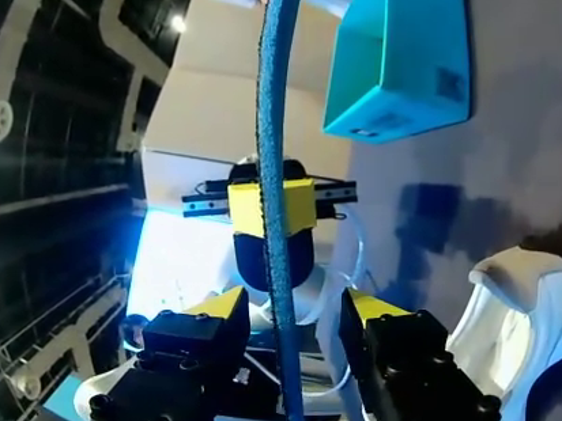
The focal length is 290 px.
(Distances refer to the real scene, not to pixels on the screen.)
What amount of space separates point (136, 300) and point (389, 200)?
1823mm

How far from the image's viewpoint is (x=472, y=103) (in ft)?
1.000

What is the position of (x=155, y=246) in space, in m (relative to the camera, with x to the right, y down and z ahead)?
(-0.873, 0.264, 1.861)

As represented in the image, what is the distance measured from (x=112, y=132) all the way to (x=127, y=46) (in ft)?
4.834

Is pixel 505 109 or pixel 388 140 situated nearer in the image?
pixel 505 109

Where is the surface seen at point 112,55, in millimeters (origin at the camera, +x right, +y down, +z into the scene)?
(-2749, -2393, 3490)

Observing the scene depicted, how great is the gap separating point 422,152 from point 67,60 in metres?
4.327

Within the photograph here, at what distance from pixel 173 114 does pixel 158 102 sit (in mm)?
173

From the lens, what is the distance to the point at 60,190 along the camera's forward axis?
3.354 meters

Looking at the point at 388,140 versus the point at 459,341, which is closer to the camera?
the point at 459,341

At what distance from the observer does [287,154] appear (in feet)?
6.017

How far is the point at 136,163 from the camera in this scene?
4.962 m

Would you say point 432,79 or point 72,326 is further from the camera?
point 72,326

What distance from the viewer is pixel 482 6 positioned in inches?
9.91

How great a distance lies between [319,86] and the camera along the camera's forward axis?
1892 millimetres

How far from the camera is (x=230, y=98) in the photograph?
1867mm

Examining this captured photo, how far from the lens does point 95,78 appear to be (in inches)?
132.75

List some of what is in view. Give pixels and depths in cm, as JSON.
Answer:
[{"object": "insole", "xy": [276, 95], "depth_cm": 8.4}]
